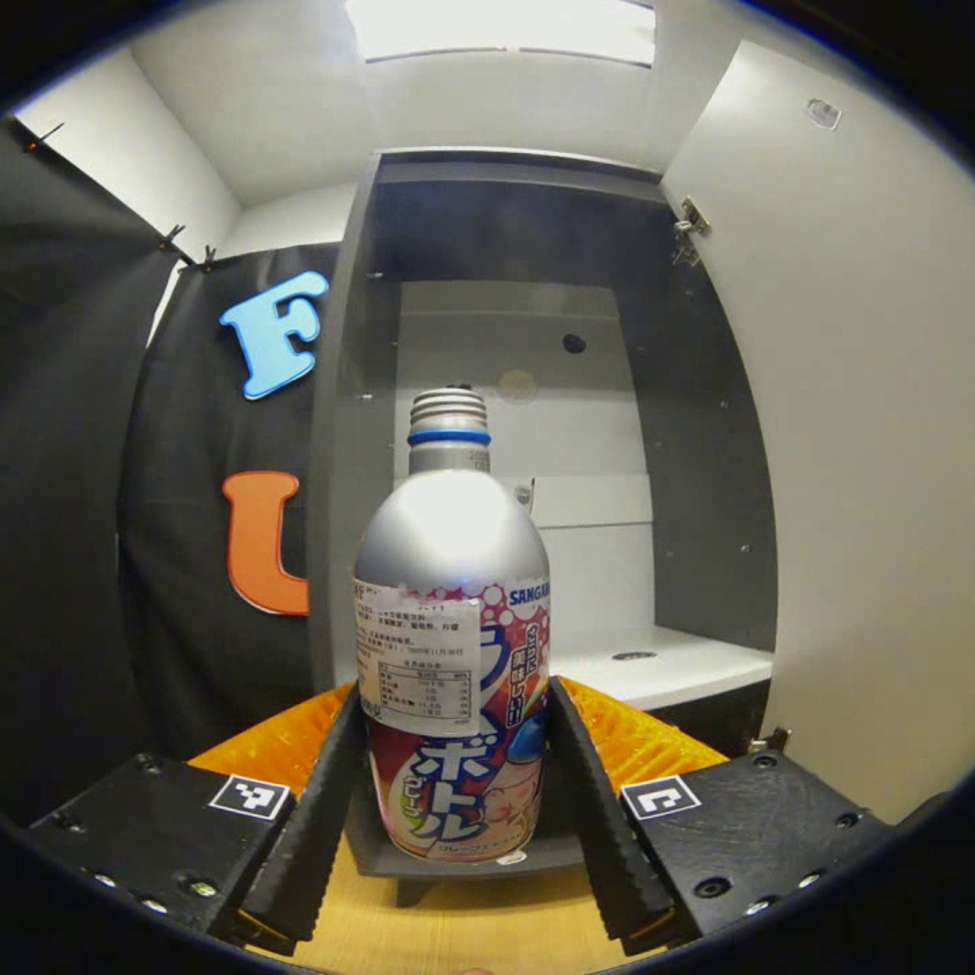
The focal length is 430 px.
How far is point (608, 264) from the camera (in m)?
0.541
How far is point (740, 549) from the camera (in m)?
0.347
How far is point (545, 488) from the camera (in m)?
0.535
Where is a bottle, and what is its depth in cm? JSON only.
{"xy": [452, 580], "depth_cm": 10.3}
